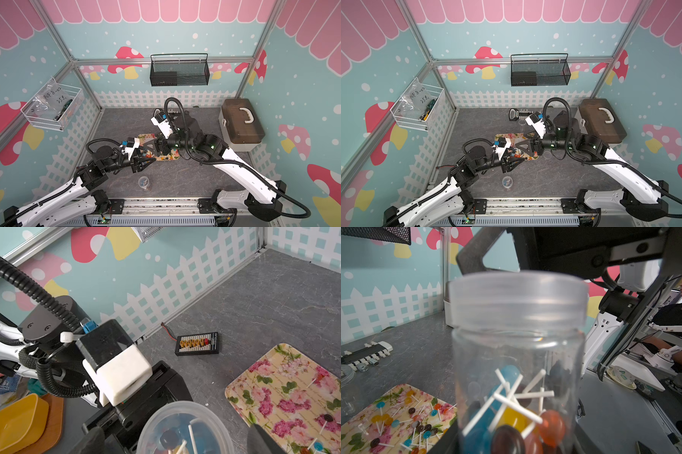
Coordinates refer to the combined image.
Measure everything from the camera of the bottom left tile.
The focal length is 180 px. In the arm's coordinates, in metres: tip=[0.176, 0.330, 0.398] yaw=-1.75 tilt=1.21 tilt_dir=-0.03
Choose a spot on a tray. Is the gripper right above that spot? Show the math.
Tray: at (280, 394)
Going straight down, the gripper lands at: (180, 445)
Gap right in the picture ~ 0.126 m
Gap up in the picture ~ 0.168 m
Picture right, in the arm's axes = (cos(yaw), sin(yaw)) = (cos(-1.75), sin(-1.75)) = (-0.178, -0.984)
Picture up, in the arm's axes = (-sin(yaw), cos(yaw)) = (0.984, -0.178)
Move = gap right * picture right + gap up * picture up = 0.126 * (-0.178, -0.984) + 0.168 * (0.984, -0.178) = (0.143, -0.154) m
Target = tip + move = (0.176, 0.330) + (0.143, -0.154) = (0.319, 0.176) m
Length of the move = sqrt(0.143**2 + (-0.154)**2) = 0.210 m
Lined up (within 0.02 m)? 0.210 >= 0.02, so no
